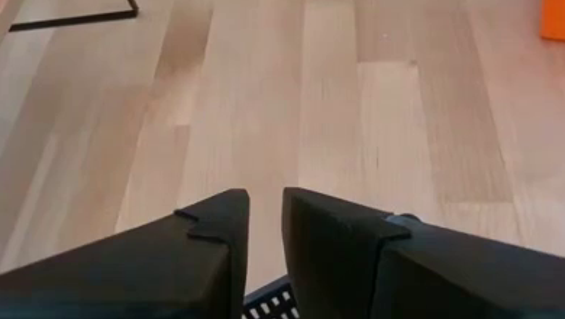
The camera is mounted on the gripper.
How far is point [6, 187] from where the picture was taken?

0.430m.

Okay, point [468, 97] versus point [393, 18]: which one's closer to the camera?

Point [468, 97].

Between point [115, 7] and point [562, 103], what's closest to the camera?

Point [562, 103].

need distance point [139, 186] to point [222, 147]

0.081m.

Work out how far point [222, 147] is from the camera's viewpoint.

0.414m.

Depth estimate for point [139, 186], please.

0.404m.

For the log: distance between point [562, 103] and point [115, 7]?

0.487m.

